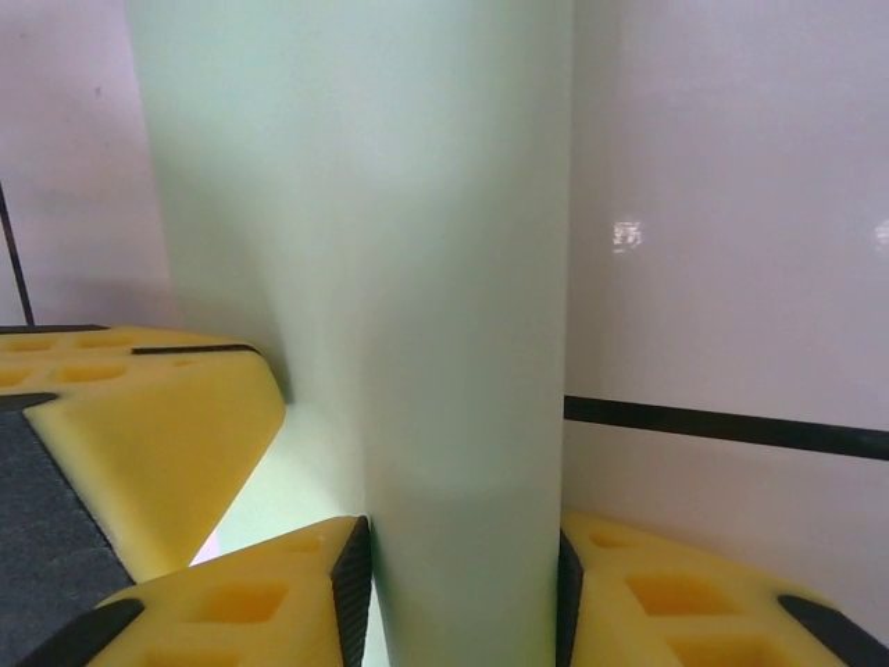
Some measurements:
fingertip-to-strip at [807, 437] distance: 55 millimetres
